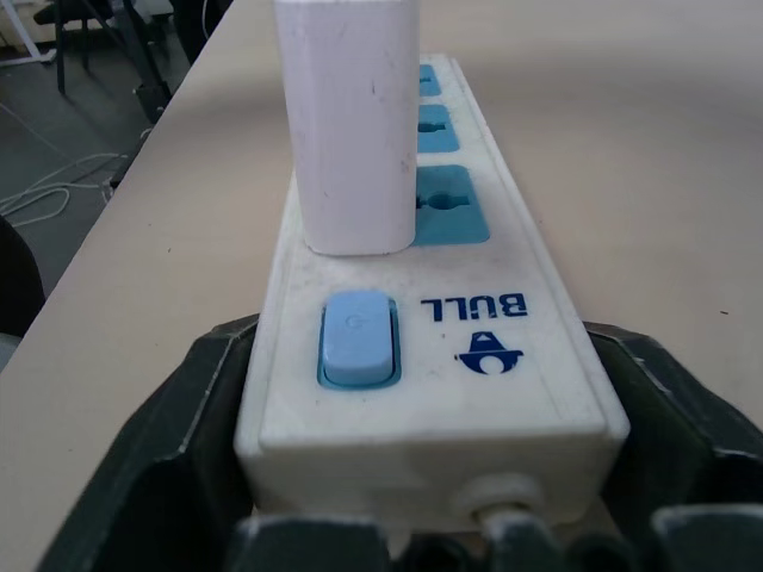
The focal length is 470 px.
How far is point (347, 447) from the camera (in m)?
0.06
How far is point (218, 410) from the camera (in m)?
0.06
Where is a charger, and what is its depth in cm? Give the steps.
Location: (349, 120)
Endpoints: (290, 128), (417, 128)
Apparent size = 417 − 290 = 127 px
Physical size ≈ 2.1 cm
Depth = focal length × physical size / apparent size = 470 × 2.1 / 127 = 7.8 cm
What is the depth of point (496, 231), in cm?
9.6
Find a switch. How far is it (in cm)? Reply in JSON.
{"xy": [357, 339], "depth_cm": 7.2}
